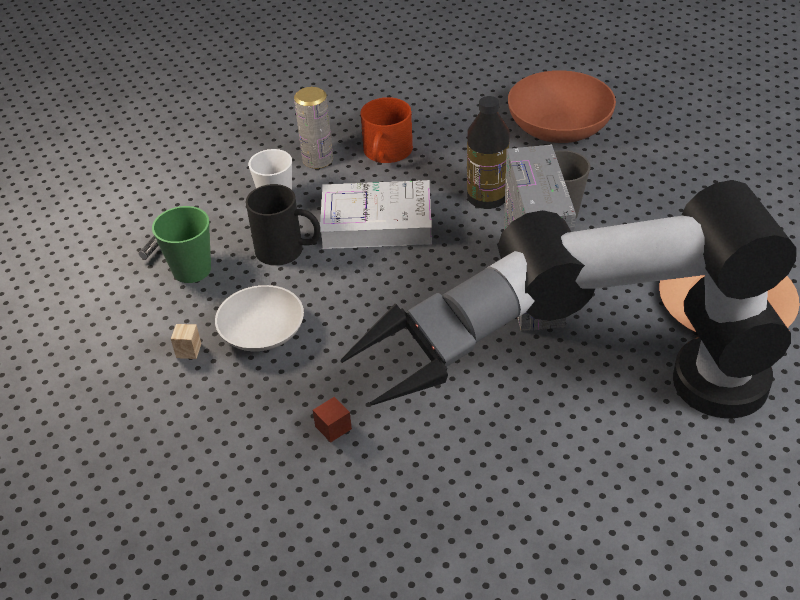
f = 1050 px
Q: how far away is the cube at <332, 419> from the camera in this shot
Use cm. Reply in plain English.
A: It's about 135 centimeters away.
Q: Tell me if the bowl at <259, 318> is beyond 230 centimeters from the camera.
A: No
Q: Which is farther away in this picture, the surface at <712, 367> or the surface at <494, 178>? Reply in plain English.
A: Looks like the surface at <494, 178>.
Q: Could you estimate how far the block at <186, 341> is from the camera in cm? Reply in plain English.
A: I'd say 146 centimeters.
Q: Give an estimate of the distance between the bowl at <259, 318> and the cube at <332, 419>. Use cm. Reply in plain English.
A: Looks like 25 centimeters.
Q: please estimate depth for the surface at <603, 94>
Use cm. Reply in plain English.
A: 184 centimeters, roughly.
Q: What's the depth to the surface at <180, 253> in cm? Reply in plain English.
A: Roughly 154 centimeters from the viewpoint.
